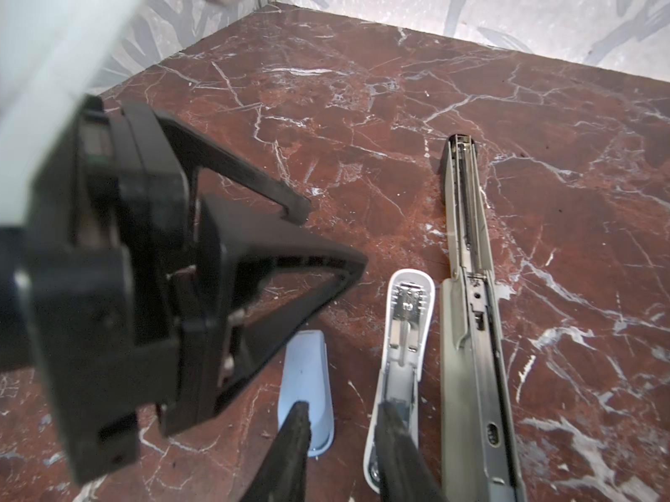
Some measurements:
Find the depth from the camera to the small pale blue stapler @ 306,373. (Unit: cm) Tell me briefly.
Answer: About 14.9 centimetres.
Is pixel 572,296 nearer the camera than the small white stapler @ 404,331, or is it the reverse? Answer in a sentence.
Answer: It's the small white stapler @ 404,331.
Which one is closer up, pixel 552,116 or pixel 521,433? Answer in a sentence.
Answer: Pixel 521,433 is closer to the camera.
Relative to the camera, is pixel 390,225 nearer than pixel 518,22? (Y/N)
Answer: Y
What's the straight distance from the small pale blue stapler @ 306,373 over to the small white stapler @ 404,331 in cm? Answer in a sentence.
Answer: They're about 6.2 centimetres apart.
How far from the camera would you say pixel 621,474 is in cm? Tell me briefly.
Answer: Roughly 14.6 centimetres from the viewpoint.
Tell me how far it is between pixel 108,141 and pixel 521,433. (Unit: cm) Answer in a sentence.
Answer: I'd say 22.3 centimetres.
